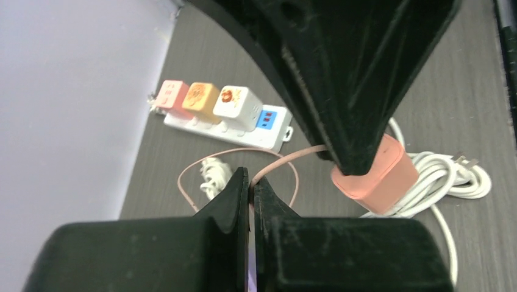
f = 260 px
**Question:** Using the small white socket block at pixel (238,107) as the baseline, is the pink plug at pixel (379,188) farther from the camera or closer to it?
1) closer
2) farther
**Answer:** 1

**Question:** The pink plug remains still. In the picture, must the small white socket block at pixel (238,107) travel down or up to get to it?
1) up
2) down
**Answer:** 2

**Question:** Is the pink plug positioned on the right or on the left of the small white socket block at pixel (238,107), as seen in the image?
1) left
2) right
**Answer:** 2

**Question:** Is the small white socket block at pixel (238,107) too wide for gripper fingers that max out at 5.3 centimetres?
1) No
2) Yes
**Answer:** 2

